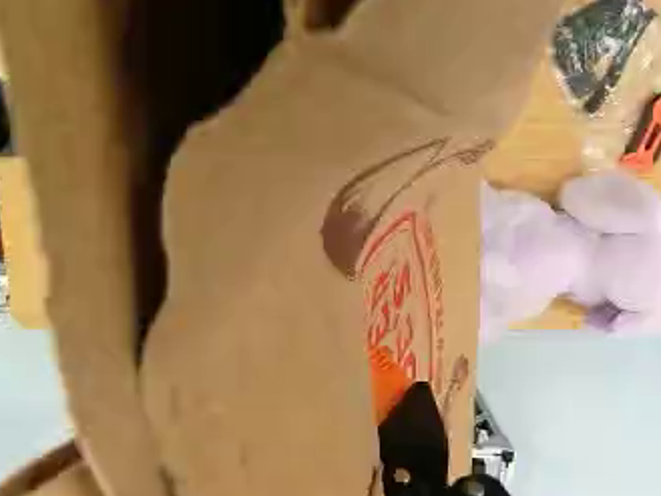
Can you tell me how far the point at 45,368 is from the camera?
1.463 meters

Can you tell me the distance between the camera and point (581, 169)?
0.656 m

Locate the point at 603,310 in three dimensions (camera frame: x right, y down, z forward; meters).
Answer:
(0.336, 0.077, 0.568)

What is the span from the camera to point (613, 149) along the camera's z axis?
25.58 inches

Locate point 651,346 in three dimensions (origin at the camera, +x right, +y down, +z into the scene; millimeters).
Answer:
(948, 291, 1339)

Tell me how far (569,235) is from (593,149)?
0.182 metres

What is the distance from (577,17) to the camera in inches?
25.03

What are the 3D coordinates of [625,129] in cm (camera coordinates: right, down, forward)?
(40.4, -16.2, 64.6)

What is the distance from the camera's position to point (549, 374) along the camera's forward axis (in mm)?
1381

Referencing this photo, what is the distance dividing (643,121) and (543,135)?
136 millimetres

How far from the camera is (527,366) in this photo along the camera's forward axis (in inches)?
54.45

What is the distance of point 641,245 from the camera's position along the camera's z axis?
0.495 metres

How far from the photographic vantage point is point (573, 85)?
64.6 centimetres

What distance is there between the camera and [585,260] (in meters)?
0.539
